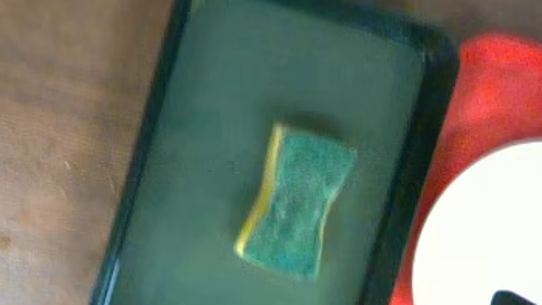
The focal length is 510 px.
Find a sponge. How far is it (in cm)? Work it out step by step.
Location: (310, 160)
Endpoints: (273, 270), (317, 134)
Apparent size = √((317 - 273)² + (270 - 134)²) = 143 px
Real size ≈ 9.4 cm
Depth = focal length · real size / apparent size = 510 · 9.4 / 143 = 33.5 cm
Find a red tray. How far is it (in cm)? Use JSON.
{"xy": [535, 93], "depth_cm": 37.0}
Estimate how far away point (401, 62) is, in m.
0.359
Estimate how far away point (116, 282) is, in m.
0.349
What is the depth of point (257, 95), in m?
0.353
